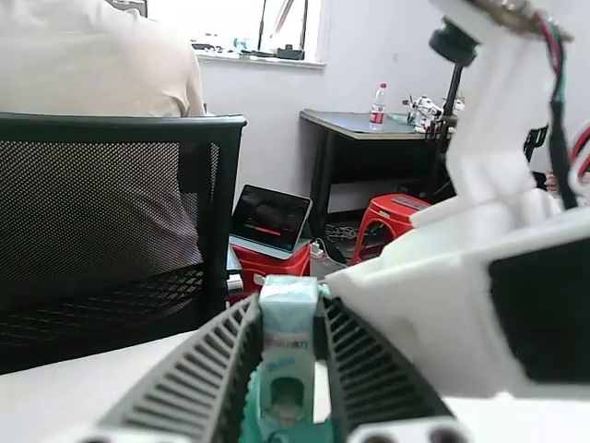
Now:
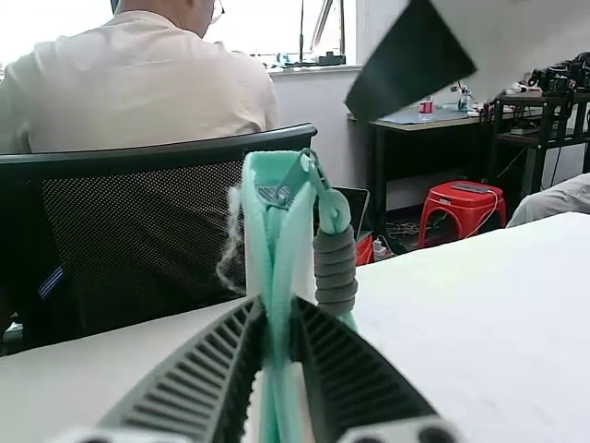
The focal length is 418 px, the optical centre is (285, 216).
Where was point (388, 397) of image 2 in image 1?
on the gripper
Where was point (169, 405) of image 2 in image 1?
on the gripper
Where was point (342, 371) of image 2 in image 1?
on the gripper
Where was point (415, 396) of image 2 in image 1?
on the gripper
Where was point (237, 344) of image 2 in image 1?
on the gripper
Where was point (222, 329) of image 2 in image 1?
on the gripper
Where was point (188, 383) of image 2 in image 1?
on the gripper
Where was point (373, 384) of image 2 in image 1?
on the gripper
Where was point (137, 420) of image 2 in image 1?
on the gripper
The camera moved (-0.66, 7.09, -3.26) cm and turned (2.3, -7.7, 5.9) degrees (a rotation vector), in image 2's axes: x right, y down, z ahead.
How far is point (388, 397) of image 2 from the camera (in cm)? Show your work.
Match in image 1: it moves with the camera, so can't triangulate
Depth by eye ~ 9.4 cm
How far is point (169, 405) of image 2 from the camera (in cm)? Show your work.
Match in image 1: it moves with the camera, so can't triangulate
Depth by eye ~ 8.8 cm
